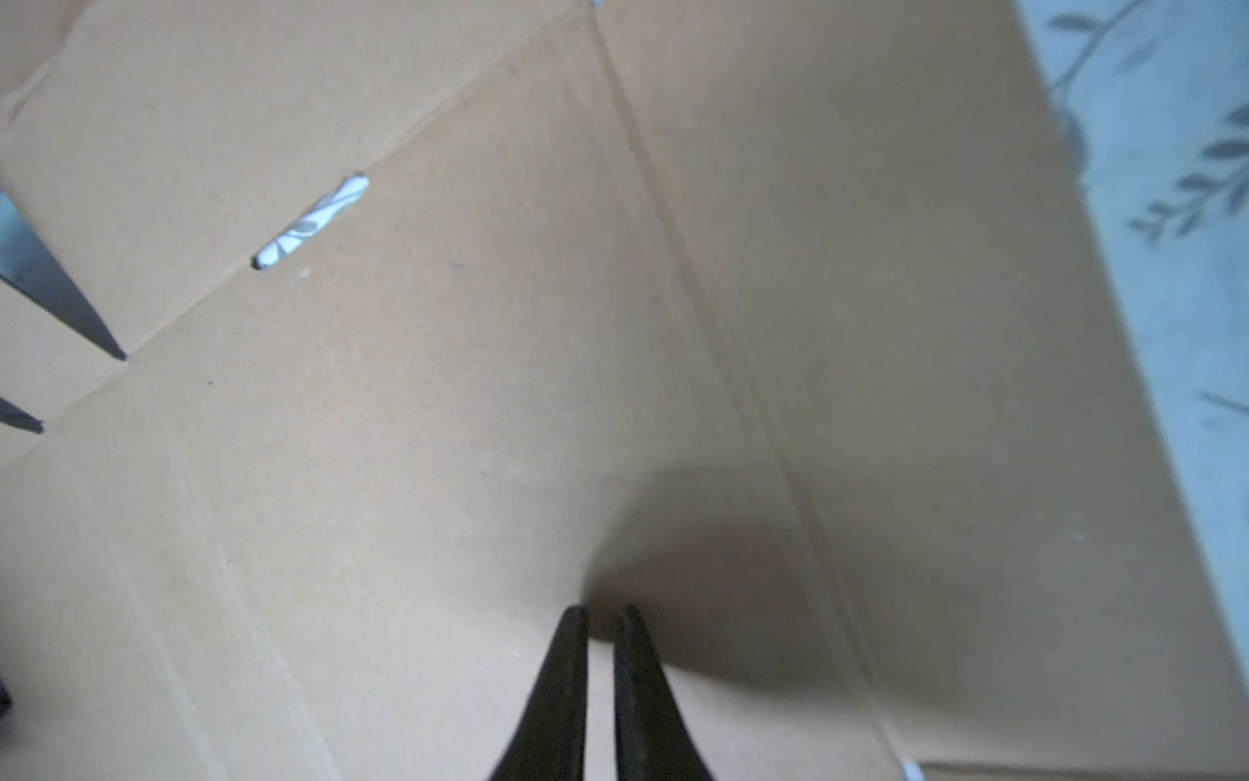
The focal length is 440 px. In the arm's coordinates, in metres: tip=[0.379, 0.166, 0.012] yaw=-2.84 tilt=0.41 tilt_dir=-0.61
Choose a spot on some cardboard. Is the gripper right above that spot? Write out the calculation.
Cardboard: pixel (696, 348)
Going straight down, the gripper lands at: (611, 624)
Offset right in the picture ≈ 0.017 m
Offset up in the picture ≈ 0.059 m
Picture right, in the arm's axes = (cos(yaw), sin(yaw)) = (cos(-2.84), sin(-2.84)) = (-0.955, -0.297)
Picture up, in the arm's axes = (-sin(yaw), cos(yaw)) = (0.297, -0.955)
Move = offset right × picture right + offset up × picture up = 0.017 × (-0.955, -0.297) + 0.059 × (0.297, -0.955) = (0.001, -0.061) m
Goal = tip + move = (0.379, 0.166) + (0.001, -0.061) = (0.380, 0.105) m
Length of the move = √(0.001² + (-0.061)²) = 0.061 m
Lined up (within 0.02 m)? 0.061 ≥ 0.02, so no
